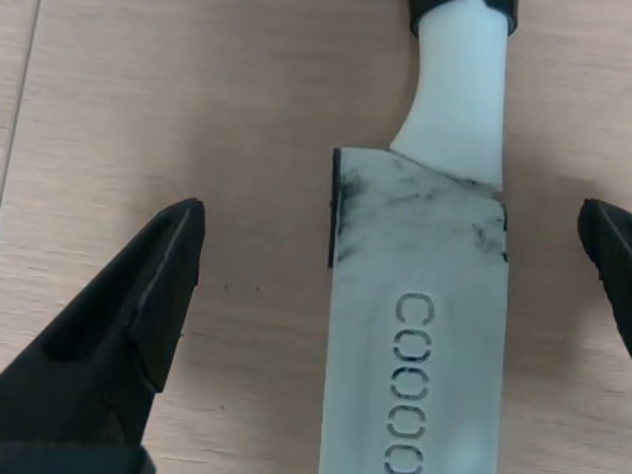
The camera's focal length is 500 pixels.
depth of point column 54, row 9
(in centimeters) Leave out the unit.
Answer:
15.3
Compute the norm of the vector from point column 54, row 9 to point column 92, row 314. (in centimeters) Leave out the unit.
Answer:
11.1
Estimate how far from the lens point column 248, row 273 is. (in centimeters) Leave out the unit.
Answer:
14.4
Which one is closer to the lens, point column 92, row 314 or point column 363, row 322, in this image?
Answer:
point column 92, row 314
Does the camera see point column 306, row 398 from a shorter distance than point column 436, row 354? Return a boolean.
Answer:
False
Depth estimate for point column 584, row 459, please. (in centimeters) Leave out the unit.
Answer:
13.2
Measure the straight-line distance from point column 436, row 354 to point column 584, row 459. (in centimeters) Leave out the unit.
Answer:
5.9
